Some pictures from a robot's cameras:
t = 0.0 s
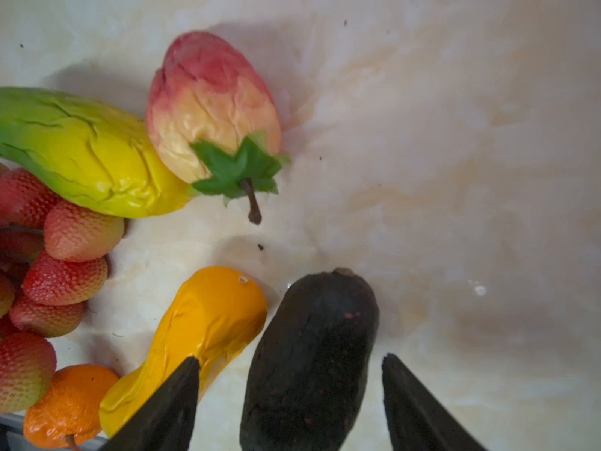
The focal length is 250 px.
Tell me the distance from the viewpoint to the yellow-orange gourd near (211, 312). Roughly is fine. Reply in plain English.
The depth of the yellow-orange gourd near (211, 312) is 110 millimeters.
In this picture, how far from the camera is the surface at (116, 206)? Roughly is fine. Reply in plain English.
From the lens, the surface at (116, 206) is about 111 millimeters away.
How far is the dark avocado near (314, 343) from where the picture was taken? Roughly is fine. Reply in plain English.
The camera sees the dark avocado near (314, 343) at a depth of 90 millimeters.
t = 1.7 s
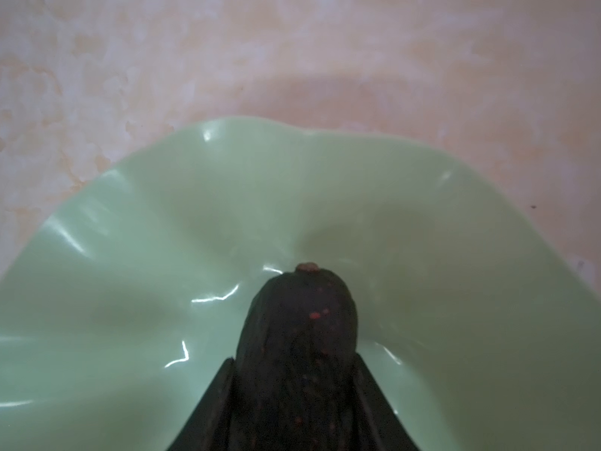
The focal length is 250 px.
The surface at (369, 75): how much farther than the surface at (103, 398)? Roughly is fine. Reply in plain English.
The depth of the surface at (369, 75) exceeds that of the surface at (103, 398) by 31 millimeters.
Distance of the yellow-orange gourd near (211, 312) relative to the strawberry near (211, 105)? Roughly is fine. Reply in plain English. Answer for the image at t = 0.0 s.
The actual distance between the strawberry near (211, 105) and the yellow-orange gourd near (211, 312) is close to 79 millimeters.
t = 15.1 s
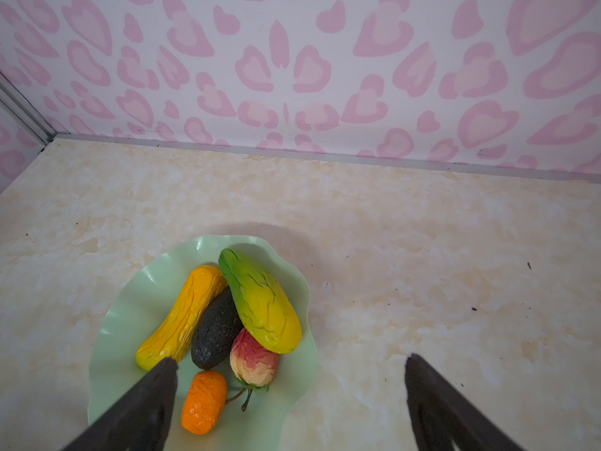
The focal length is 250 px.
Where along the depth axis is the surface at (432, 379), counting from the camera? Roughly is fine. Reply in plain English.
The depth at the surface at (432, 379) is 79 millimeters.
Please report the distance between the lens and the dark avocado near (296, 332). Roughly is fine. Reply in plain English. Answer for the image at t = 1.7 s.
The dark avocado near (296, 332) lies at roughly 75 millimeters from the camera.
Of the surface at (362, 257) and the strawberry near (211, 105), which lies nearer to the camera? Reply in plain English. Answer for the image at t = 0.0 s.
Of the surface at (362, 257) and the strawberry near (211, 105), the one in front from the camera's view is the strawberry near (211, 105).
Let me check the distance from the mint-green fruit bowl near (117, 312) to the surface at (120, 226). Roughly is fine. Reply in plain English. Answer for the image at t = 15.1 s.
The distance of the mint-green fruit bowl near (117, 312) from the surface at (120, 226) is about 192 millimeters.
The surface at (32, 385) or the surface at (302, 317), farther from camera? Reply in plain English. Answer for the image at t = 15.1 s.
Of the surface at (32, 385) and the surface at (302, 317), the camera is farther from the surface at (32, 385).
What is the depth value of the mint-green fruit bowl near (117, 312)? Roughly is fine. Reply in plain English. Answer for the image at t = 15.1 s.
From the lens, the mint-green fruit bowl near (117, 312) is about 267 millimeters away.
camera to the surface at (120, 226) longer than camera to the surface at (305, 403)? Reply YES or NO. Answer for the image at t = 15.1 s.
YES
